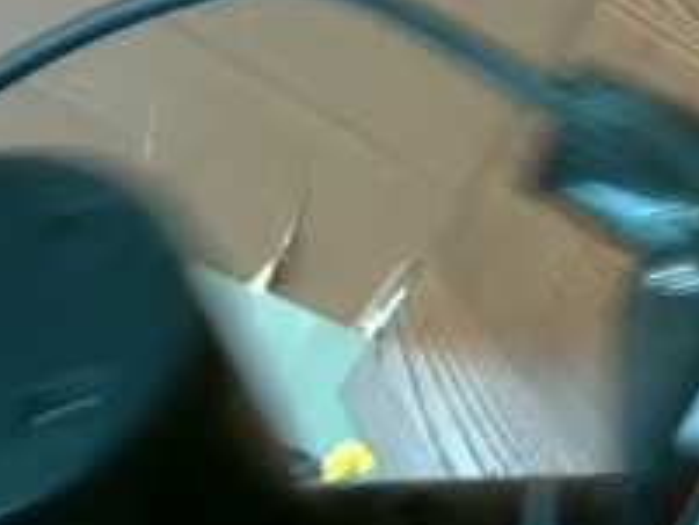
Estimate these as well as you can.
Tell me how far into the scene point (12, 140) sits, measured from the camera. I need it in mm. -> Looks like 847 mm.
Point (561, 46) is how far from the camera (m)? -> Maybe 0.921 m.
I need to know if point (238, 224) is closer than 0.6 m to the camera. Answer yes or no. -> No
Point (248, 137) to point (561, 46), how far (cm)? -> About 25.6 cm.
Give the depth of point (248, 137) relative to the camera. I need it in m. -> About 0.888 m.
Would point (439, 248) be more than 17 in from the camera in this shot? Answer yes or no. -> Yes
